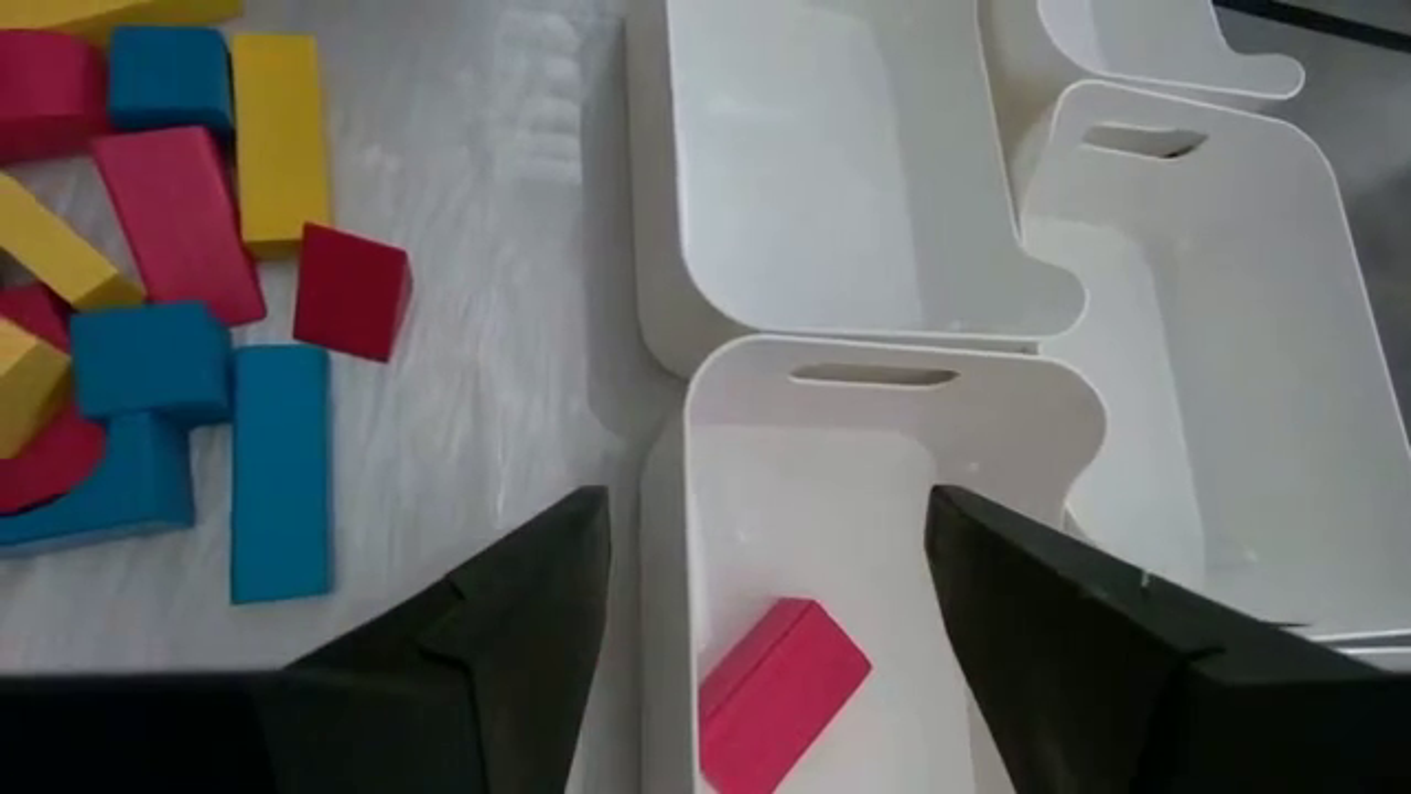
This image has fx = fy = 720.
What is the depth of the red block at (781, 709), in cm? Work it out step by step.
Physical span ~ 3.7 cm
Endpoints: (723, 660), (816, 738)
Span in pixels = sqrt((816 - 723)**2 + (738 - 660)**2) = 121 px
Depth = focal length * physical span / span in pixels = 720 * 3.7 / 121 = 22.0 cm
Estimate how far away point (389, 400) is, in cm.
23.9
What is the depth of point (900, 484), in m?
0.28
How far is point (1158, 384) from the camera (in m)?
0.34
